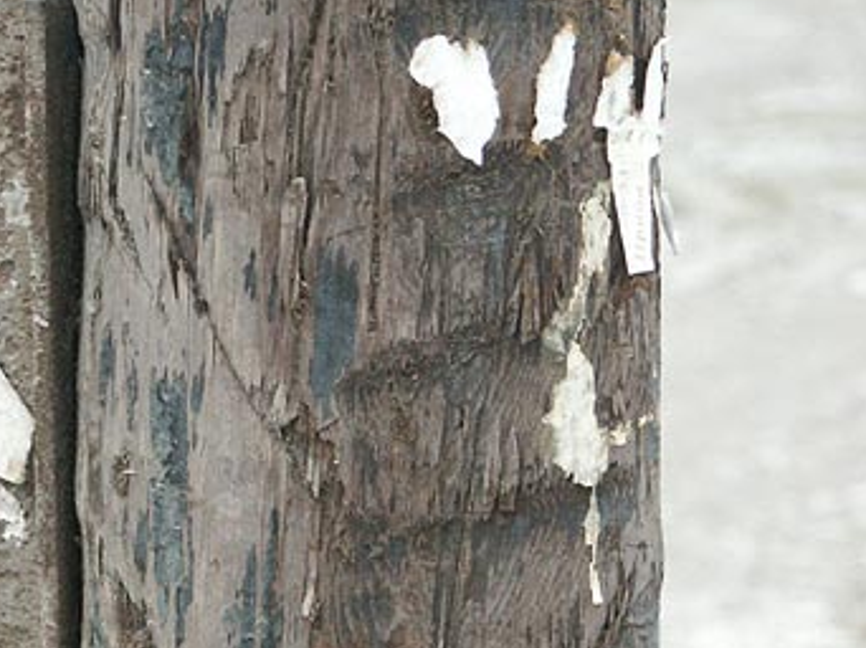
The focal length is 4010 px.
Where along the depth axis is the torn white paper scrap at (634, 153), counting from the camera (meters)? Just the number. 1.30
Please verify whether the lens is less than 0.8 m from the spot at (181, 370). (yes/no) No.
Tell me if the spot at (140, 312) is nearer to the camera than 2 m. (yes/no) Yes.
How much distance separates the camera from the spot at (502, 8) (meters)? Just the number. 1.26
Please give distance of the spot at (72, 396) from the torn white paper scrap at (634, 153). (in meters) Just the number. 0.22
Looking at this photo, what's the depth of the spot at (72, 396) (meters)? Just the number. 1.40
